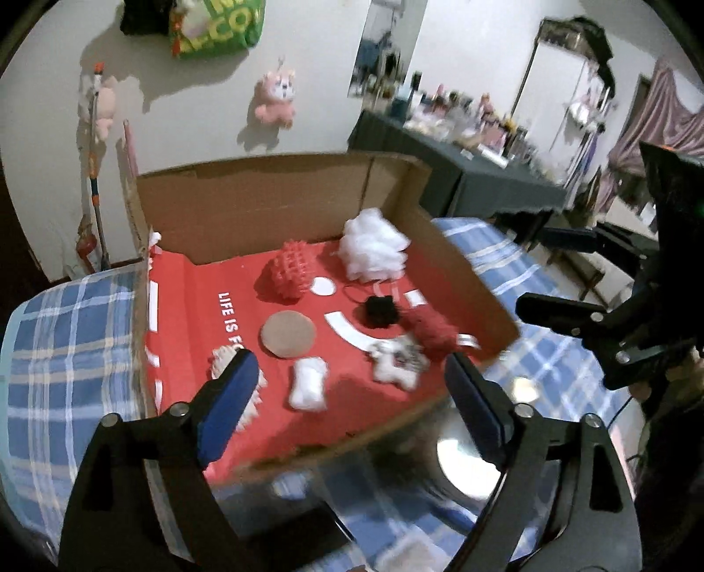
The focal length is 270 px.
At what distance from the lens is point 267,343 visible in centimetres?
25.6

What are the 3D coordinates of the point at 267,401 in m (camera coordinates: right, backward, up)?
(-0.075, -0.223, -0.110)

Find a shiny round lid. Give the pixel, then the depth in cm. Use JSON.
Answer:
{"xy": [467, 462], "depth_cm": 10.9}

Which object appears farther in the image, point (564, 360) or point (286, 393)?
point (564, 360)

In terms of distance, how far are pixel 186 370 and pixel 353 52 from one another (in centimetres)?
128.5

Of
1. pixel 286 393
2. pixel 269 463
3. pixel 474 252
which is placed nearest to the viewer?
pixel 269 463

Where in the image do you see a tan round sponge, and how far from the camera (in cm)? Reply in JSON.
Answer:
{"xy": [288, 333], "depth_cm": 26.8}

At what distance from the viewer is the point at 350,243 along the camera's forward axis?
32.7 centimetres

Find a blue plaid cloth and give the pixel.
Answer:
(66, 335)

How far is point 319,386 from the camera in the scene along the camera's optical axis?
229mm

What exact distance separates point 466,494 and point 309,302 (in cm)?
25.4

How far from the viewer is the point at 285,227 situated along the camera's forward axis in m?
0.34

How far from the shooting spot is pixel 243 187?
0.27 m

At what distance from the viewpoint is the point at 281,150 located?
1.12 m

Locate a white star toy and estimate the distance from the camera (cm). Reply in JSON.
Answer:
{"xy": [396, 363], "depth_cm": 26.9}

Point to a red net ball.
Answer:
(291,271)

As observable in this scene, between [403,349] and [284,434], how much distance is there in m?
0.15

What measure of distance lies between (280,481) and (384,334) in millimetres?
193

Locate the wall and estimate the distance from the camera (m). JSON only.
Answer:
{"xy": [315, 99], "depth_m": 0.996}

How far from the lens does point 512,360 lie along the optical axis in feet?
1.04

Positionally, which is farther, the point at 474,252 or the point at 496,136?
the point at 496,136

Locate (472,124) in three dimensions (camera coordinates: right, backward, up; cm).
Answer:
(59.8, -106.3, 75.8)

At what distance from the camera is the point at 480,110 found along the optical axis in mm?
1252
